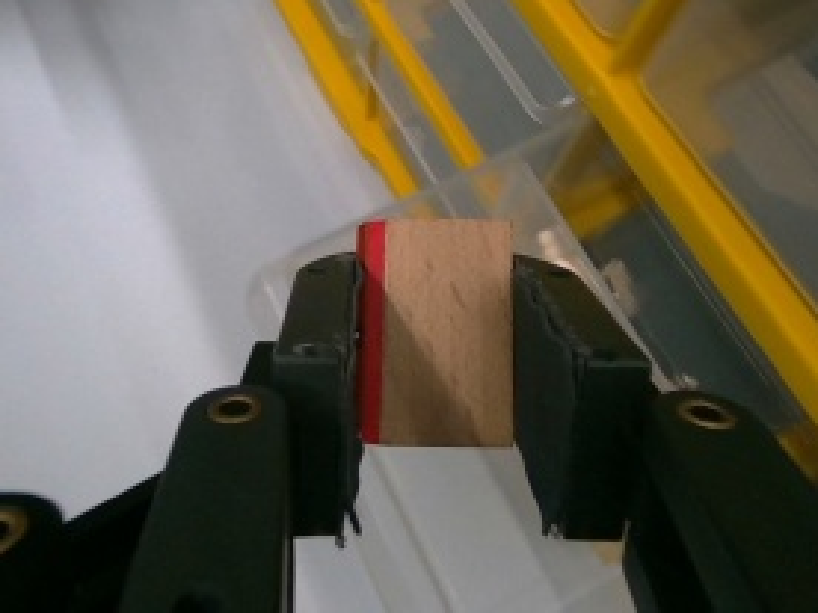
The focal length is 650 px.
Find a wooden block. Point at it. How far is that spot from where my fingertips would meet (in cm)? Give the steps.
Where the fingertips would meet: pixel (417, 294), depth ~ 11.2 cm
Wooden block: pixel (434, 321), depth ~ 8.2 cm
Ahead = object depth - fingertip depth = 8.2 - 11.2 = -3.0 cm
Right of the fingertips ~ 0.0 cm
Down from the fingertips ~ 0.2 cm
Total distance = sqrt(ahead**2 + right**2 + down**2) = sqrt((-3.0)**2 + 0.0**2 + 0.2**2) = 3.0 cm
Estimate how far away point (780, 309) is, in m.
0.137
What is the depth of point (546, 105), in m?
0.177
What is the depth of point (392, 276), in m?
0.084
